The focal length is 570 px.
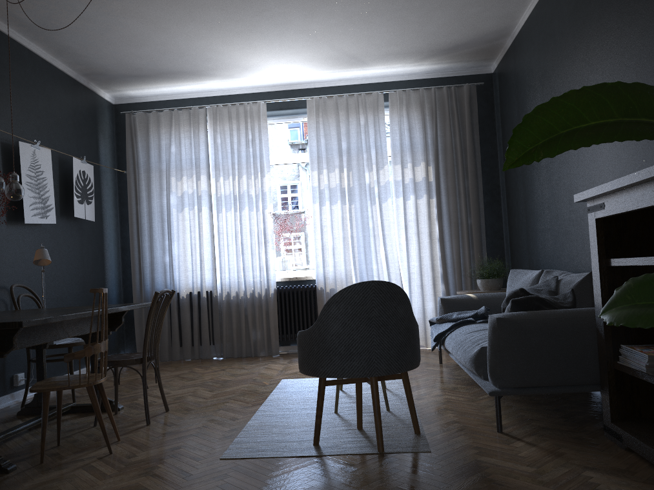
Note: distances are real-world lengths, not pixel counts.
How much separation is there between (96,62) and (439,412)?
4.49 m

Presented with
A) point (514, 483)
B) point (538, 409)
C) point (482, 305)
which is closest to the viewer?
point (514, 483)

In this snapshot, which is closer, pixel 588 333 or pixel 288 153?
pixel 588 333

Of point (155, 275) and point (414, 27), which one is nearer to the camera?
point (414, 27)

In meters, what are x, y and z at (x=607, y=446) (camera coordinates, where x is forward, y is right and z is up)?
(2.57, 1.26, -0.91)

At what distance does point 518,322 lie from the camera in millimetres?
2827

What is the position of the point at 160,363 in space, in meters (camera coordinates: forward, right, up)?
(6.07, -1.77, -1.27)

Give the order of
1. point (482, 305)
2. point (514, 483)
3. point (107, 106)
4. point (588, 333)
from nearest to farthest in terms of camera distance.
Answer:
point (514, 483) → point (588, 333) → point (482, 305) → point (107, 106)

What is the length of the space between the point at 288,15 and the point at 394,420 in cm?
333

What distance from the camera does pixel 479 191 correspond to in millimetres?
6092

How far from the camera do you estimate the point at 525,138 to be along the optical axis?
92 cm

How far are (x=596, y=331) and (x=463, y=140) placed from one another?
12.1 ft

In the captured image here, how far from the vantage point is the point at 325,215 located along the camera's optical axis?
6156mm

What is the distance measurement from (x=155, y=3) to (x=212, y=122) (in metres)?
1.99

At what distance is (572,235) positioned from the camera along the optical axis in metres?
4.18

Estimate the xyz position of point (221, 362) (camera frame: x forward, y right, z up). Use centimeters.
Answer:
(594, -110, -122)

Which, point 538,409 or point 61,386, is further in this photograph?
point 538,409

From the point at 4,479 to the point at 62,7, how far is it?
3429 millimetres

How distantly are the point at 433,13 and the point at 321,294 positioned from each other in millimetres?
2961

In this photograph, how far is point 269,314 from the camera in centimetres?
615

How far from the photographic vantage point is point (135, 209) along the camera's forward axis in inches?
250

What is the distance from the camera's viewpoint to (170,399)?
165 inches

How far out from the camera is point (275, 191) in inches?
262
